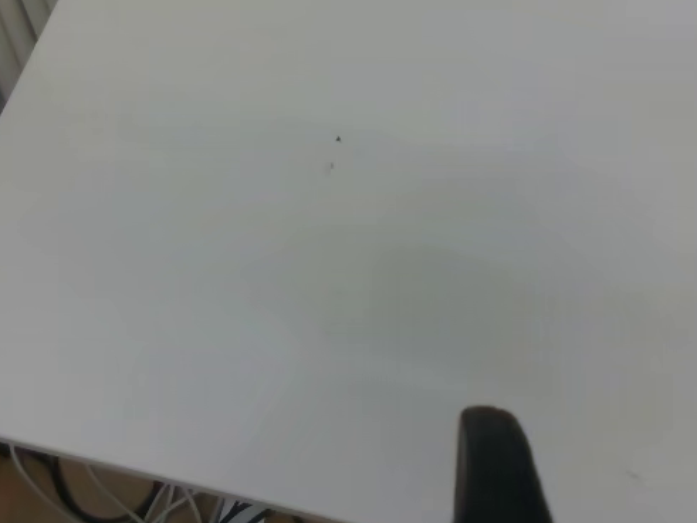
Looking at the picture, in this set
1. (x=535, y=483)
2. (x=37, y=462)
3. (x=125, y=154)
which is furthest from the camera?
(x=37, y=462)

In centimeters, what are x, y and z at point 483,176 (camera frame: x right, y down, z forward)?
(8.7, -5.5, 56.2)

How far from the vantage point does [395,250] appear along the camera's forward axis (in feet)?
1.761

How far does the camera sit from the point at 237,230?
54.4cm

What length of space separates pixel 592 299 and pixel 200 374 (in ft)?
0.772

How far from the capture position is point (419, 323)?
514 mm

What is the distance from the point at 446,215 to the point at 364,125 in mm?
87

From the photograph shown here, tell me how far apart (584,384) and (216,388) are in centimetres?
20.9

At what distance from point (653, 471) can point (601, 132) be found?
223 millimetres

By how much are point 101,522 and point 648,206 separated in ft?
3.942

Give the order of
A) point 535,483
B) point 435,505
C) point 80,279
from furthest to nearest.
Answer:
point 80,279 → point 435,505 → point 535,483

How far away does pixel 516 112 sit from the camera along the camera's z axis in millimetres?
585

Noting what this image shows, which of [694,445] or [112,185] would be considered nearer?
[694,445]

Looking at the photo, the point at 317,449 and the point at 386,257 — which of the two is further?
the point at 386,257

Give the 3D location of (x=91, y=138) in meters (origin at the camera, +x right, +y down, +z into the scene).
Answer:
(-0.170, -0.081, 0.577)

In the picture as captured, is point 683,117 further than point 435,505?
Yes

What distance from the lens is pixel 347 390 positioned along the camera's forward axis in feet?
1.622

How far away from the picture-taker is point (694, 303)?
1.704ft

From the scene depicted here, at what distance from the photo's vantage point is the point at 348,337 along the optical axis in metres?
0.509

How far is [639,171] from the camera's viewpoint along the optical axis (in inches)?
22.15

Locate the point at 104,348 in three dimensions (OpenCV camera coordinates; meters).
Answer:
(-0.142, 0.051, 0.507)

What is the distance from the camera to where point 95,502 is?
4.898 feet

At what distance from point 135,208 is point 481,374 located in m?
0.240
